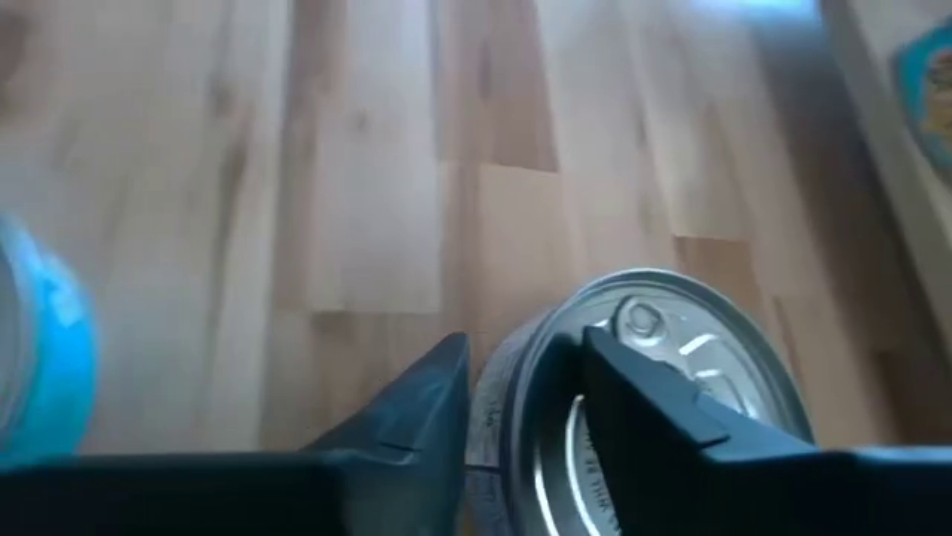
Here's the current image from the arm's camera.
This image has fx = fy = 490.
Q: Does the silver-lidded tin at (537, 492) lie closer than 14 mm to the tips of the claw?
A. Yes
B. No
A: B.
